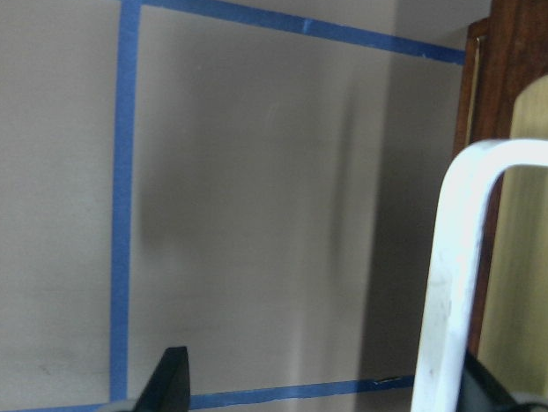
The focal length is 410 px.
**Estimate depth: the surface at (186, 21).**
Around 0.23 metres

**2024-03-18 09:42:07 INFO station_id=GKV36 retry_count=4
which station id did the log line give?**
GKV36

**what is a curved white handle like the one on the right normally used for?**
It's normally used for gripping something to lift, pull or hold it.

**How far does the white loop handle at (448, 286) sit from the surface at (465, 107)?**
Around 0.20 metres

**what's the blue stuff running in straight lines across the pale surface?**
It looks like strips of blue tape.

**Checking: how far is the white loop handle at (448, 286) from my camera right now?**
Around 0.13 metres

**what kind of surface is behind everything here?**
a plain, pale grey surface marked with blue lines

